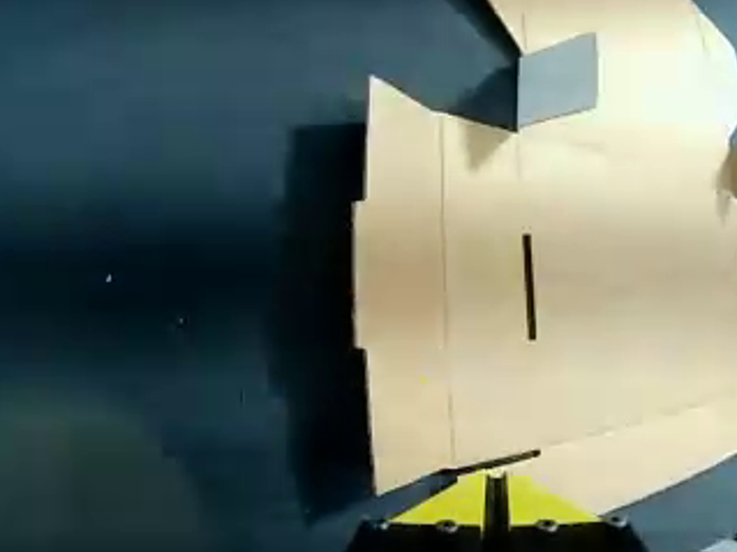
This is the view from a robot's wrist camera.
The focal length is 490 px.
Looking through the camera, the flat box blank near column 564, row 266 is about 20.1 centimeters away.
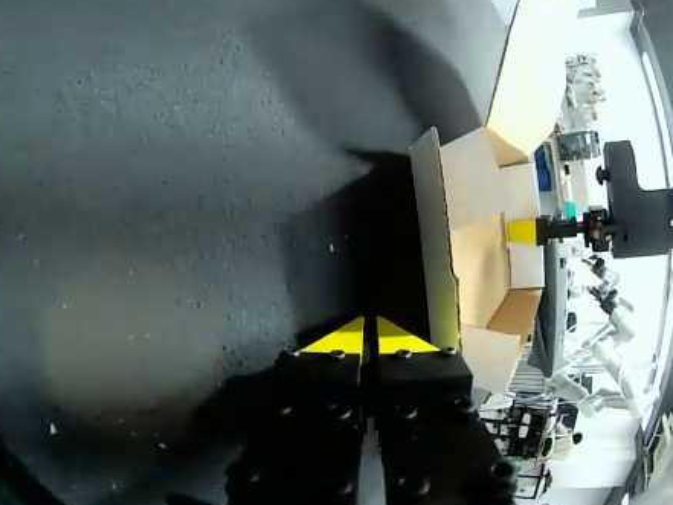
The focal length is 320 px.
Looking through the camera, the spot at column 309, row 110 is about 10.2 centimeters away.
